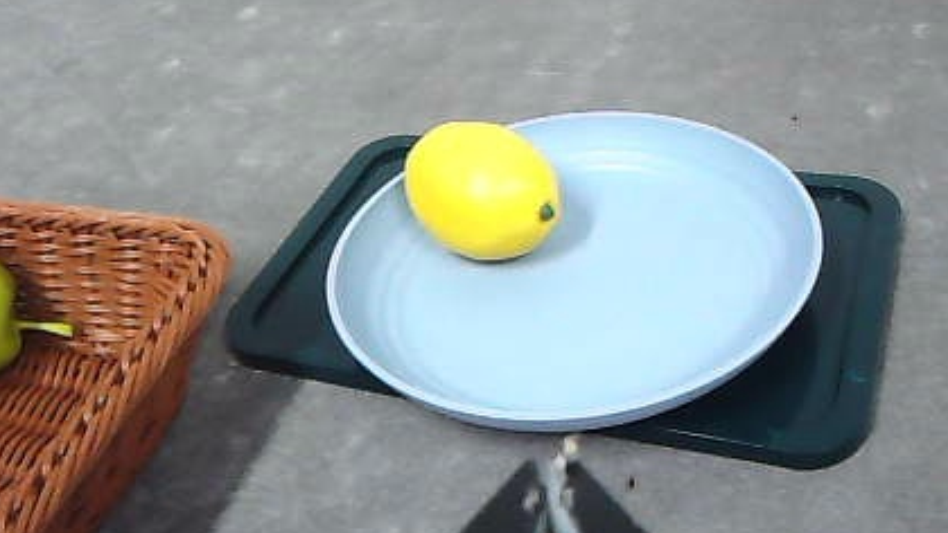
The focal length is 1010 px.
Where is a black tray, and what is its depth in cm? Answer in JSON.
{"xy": [795, 407], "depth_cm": 36.3}
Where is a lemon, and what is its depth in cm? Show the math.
Location: (479, 181)
Endpoints: (427, 135), (537, 245)
Apparent size = √((537 - 427)² + (245 - 135)²) = 156 px
Physical size ≈ 6.5 cm
Depth = focal length · physical size / apparent size = 1010 · 6.5 / 156 = 42.1 cm
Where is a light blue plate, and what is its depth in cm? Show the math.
Location: (680, 258)
Endpoints: (328, 272), (818, 272)
Apparent size = 818 - 328 = 490 px
Physical size ≈ 19.1 cm
Depth = focal length · physical size / apparent size = 1010 · 19.1 / 490 = 39.4 cm
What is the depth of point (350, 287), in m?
0.415
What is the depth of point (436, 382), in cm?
38.4
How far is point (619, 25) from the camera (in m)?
0.599
